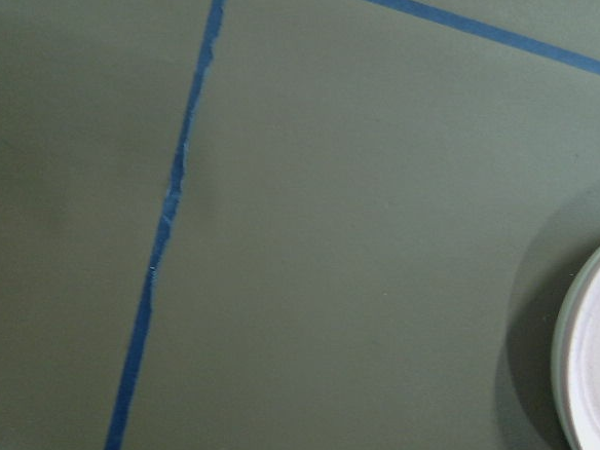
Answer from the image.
Input: How far off is pixel [235, 262] from whoever took this picture? A rough figure will do. Tell me briefly.
Output: From the lens, pixel [235, 262] is about 0.32 meters away.
Input: Give me the range from the camera to pixel [286, 209]. A rough figure will do. Answer in a sentence.
Output: Seen from the camera, pixel [286, 209] lies at a depth of 0.32 meters.
Input: What depth does the camera see pixel [327, 267] at? A rough figure will do. Tell me briefly.
Output: The depth at pixel [327, 267] is 0.32 meters.
